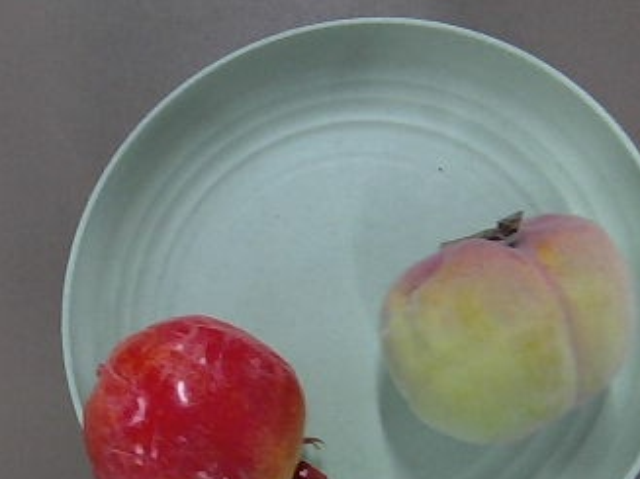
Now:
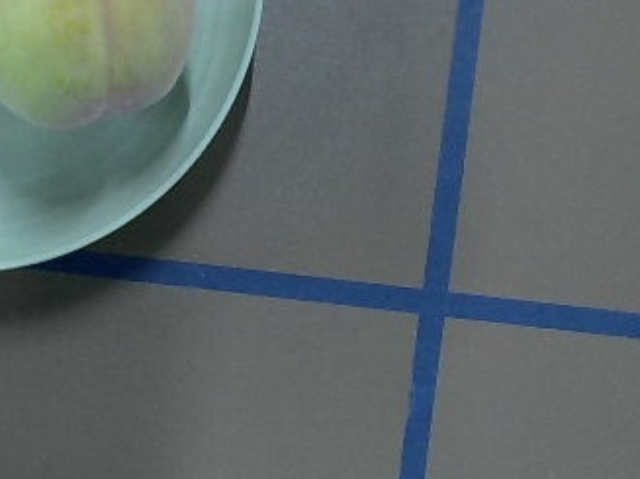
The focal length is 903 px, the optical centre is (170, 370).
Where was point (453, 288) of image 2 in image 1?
out of view
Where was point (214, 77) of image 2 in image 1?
[637, 342]
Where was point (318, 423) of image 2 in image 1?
out of view
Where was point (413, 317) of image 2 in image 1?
out of view
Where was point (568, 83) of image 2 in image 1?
out of view
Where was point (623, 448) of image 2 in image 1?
out of view
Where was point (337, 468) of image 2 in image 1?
out of view
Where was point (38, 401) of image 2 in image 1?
out of view
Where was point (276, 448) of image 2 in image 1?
out of view
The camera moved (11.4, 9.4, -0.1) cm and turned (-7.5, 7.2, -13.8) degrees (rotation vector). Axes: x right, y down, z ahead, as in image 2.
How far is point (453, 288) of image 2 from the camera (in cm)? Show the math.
Match in image 1: out of view, so can't triangulate
Depth ~ 36.3 cm
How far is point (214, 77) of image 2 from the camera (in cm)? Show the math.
Match in image 1: (637, 342)
Lens distortion: small
Corrected for the turn = (637, 342) rotated by (7.5, -7.2, 13.8) degrees = (511, 323)
Parallax in x = 511 - 214 = 297 px
Pixels from centre = 511 - 170 = 341 px
Depth = (focal length * move right - pixels from centre * move ahead) / parallax = (903 * 11.4 - 341 * (-0.1)) / 297 = (10294.2 - (-34.1)) / 297 = 10328.3 / 297 = 34.8 cm
